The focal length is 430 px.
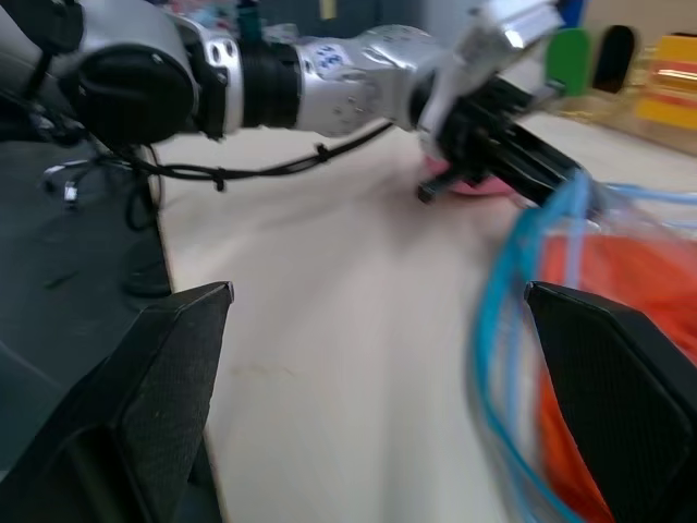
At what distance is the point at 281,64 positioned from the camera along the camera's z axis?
27.5 centimetres

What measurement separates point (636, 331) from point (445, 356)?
0.176 meters

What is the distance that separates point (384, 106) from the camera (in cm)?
30.4

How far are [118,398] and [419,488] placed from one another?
166mm

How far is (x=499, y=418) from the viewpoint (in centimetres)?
20.7

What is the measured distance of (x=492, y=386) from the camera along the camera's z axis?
223 mm

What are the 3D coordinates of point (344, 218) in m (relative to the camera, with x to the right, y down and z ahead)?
(0.001, -0.034, 0.358)

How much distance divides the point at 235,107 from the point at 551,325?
0.241 meters

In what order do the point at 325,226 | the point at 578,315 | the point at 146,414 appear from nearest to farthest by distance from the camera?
1. the point at 146,414
2. the point at 578,315
3. the point at 325,226

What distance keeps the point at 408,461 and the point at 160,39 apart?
0.251m

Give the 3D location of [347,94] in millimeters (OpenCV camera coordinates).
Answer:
(3, -112, 291)

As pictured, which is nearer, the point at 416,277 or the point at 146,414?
the point at 146,414

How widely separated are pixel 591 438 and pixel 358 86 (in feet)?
0.864

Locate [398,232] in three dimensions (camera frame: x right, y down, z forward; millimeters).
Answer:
(42, -21, 338)

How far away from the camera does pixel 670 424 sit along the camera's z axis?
5.8 cm

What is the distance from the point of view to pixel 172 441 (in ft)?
0.223

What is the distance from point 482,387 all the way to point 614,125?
394 mm

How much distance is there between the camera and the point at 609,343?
0.235 feet

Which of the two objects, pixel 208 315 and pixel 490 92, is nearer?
pixel 208 315

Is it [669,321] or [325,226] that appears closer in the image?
[669,321]

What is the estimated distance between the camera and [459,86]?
0.844 ft

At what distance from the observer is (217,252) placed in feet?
1.091

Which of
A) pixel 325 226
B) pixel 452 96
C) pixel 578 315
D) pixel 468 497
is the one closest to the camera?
pixel 578 315
